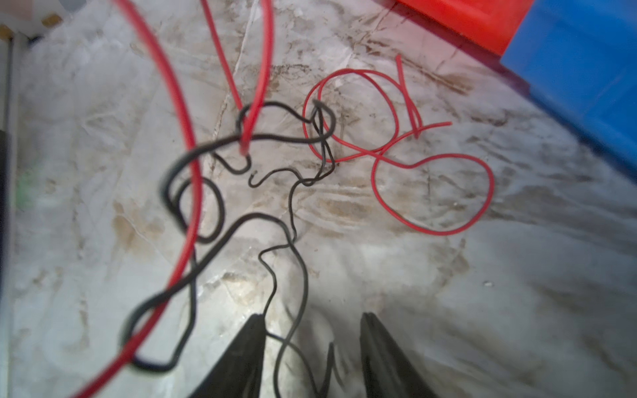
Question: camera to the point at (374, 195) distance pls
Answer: 5.0 inches

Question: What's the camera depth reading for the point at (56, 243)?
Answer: 6.8 inches

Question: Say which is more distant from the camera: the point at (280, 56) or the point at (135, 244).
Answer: The point at (280, 56)

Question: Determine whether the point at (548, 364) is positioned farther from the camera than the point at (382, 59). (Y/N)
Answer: N

